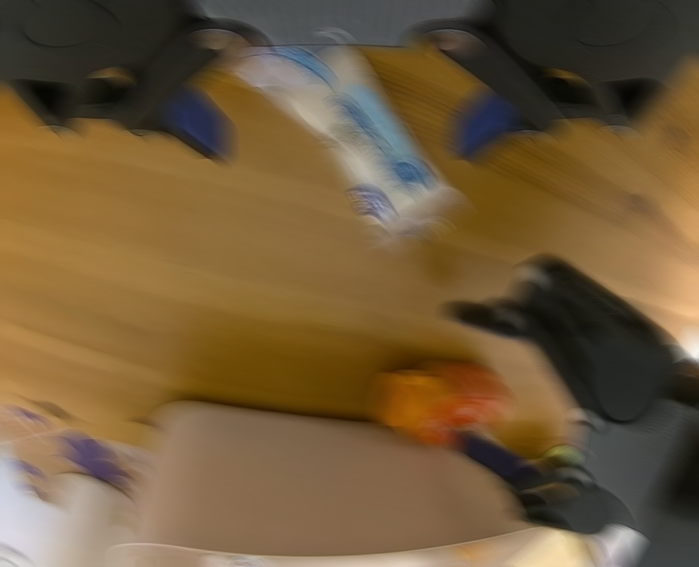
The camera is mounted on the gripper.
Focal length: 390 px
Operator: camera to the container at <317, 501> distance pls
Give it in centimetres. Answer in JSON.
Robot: {"estimate_cm": 18.8}
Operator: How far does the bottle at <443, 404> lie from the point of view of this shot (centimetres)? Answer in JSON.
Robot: {"estimate_cm": 22.9}
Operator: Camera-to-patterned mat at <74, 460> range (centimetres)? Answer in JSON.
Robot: {"estimate_cm": 25.9}
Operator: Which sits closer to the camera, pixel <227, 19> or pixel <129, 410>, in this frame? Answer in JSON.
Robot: {"estimate": "pixel <227, 19>"}
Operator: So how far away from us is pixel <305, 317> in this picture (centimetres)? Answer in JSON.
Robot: {"estimate_cm": 22.7}
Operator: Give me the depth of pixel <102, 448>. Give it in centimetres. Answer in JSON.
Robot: {"estimate_cm": 25.5}
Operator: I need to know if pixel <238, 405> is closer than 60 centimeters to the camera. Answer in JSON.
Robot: {"estimate": true}
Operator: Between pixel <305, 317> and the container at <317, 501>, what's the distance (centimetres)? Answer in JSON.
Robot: {"estimate_cm": 10.8}
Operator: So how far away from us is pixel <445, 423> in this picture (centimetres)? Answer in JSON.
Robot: {"estimate_cm": 23.7}
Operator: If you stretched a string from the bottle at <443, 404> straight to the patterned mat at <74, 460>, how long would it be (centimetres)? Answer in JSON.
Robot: {"estimate_cm": 32.0}
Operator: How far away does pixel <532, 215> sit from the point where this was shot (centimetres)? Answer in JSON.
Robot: {"estimate_cm": 22.3}
